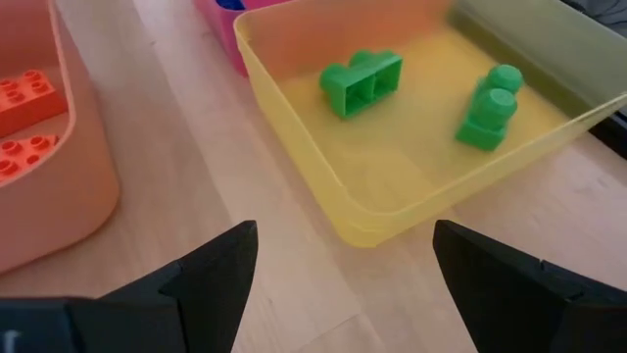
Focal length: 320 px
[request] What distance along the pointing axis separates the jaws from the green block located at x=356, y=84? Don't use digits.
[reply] seventeen centimetres
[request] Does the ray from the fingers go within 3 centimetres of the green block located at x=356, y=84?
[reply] no
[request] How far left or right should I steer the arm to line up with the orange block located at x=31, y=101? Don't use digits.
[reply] left by twenty-two centimetres
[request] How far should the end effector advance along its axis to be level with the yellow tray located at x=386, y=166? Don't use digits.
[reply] thirteen centimetres
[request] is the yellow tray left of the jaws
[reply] no
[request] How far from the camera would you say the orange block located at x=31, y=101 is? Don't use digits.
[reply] twenty-three centimetres
